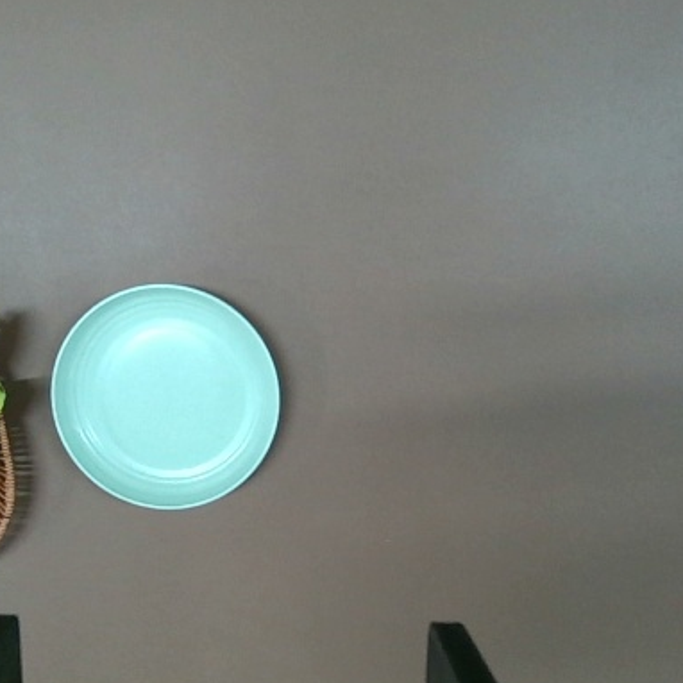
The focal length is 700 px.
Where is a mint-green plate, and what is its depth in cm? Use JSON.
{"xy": [165, 378], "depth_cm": 61.6}
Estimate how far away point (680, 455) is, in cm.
62.2
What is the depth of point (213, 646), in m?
0.673
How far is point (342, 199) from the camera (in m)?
0.584
